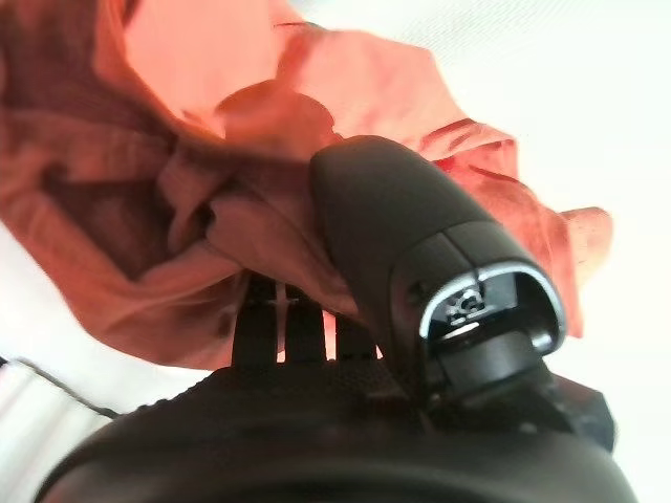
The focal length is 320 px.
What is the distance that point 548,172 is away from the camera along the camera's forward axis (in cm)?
20.7

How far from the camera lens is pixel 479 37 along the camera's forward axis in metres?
0.166

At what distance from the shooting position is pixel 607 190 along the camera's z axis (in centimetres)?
20.7

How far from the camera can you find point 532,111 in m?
0.186

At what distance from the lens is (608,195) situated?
209 millimetres

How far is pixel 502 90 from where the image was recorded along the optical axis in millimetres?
181
